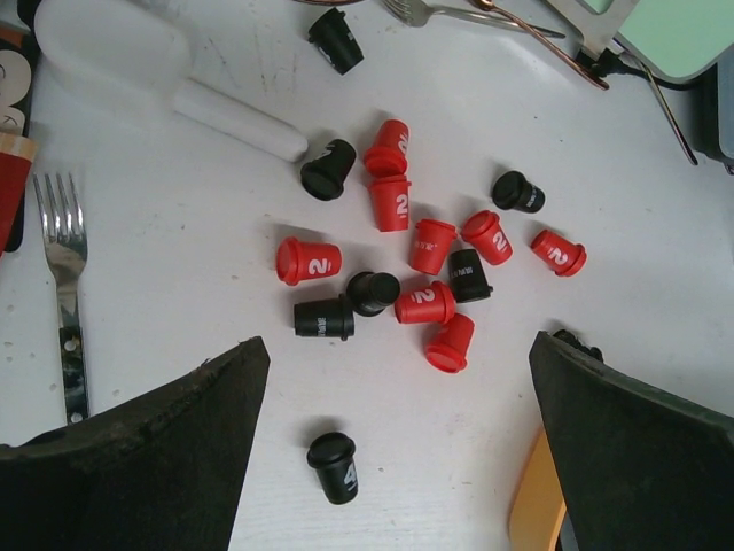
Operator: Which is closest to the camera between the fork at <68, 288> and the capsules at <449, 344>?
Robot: fork
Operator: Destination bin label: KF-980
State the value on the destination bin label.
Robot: KF-980
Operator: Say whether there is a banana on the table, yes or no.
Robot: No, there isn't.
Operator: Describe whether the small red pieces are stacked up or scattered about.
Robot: The small red pieces are scattered loosely on the table.
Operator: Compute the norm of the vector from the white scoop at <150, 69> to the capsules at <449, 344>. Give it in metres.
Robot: 0.290
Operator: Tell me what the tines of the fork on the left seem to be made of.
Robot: They seem to be made of shiny metal.
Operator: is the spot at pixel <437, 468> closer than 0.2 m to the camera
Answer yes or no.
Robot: No.
